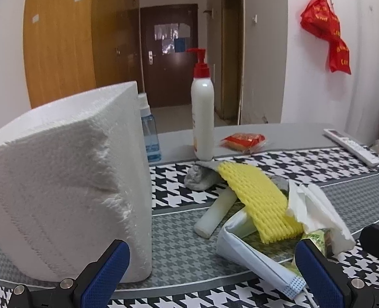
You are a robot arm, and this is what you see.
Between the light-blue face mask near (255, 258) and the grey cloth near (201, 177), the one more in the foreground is the light-blue face mask.
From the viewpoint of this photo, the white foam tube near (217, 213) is 23.4 cm away.
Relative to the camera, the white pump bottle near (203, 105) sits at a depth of 32.0 cm.
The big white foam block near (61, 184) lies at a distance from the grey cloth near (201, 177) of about 21.6 cm.
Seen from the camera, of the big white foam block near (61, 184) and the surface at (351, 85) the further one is the surface at (351, 85).
